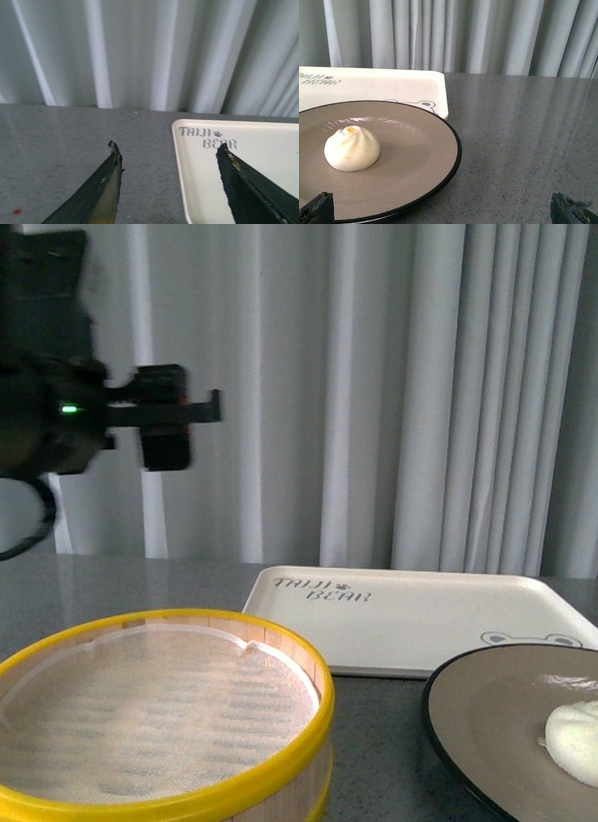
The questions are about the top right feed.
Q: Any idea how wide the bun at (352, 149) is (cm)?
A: 5.9cm
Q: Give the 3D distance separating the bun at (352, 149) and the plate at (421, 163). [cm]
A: 7.4cm
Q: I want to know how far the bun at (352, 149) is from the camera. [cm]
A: 26.9cm
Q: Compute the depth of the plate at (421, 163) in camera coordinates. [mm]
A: 287mm
